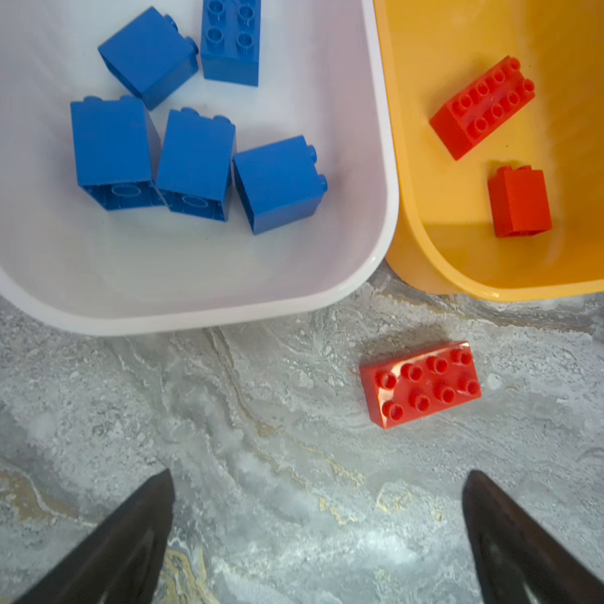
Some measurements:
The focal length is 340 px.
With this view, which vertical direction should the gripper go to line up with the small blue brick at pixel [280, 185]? Up.
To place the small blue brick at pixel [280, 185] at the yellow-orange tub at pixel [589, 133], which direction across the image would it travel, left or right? Right.
